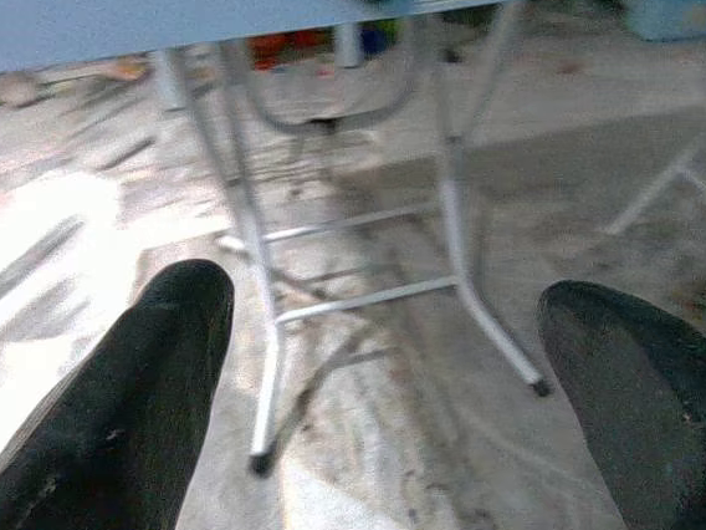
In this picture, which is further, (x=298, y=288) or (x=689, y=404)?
(x=298, y=288)

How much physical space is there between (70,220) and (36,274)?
19.5 cm

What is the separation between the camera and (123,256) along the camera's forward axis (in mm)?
1212

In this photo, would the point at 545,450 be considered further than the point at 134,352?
Yes

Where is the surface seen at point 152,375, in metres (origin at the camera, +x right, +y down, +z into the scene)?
(-0.026, 0.014, 0.065)

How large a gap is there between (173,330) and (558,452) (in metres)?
0.85

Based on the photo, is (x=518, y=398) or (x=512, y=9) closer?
(x=512, y=9)

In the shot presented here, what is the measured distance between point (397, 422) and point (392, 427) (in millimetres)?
12

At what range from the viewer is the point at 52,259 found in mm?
1228

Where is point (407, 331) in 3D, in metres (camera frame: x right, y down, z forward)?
(0.104, 0.127, 0.969)

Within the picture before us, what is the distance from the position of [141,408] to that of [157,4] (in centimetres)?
23.7

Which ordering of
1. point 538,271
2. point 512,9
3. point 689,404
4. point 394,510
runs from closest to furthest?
point 689,404, point 512,9, point 394,510, point 538,271

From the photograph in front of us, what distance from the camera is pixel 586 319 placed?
8.6cm

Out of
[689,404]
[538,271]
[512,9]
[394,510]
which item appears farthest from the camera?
[538,271]

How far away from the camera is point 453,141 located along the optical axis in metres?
0.79

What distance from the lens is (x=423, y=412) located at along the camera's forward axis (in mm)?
854

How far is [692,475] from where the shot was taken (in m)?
0.06

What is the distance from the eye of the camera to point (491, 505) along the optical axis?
29.39 inches

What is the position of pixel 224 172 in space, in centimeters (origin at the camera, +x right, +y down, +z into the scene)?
(-18.5, -13.4, 73.6)

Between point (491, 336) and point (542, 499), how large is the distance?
259mm

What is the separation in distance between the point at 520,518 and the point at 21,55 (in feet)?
2.58

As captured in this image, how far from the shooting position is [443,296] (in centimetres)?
102.0

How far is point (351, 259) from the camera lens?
3.681 ft
